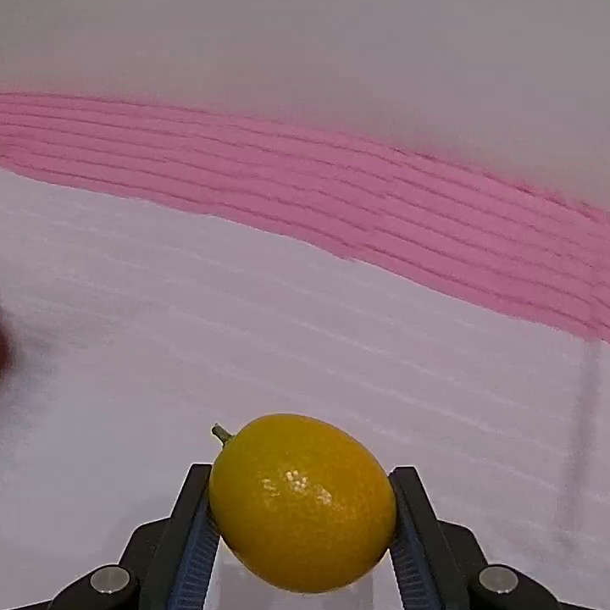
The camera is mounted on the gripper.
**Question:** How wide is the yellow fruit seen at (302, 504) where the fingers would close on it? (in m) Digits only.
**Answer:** 0.038

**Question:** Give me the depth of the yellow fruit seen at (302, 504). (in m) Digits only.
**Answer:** 0.095

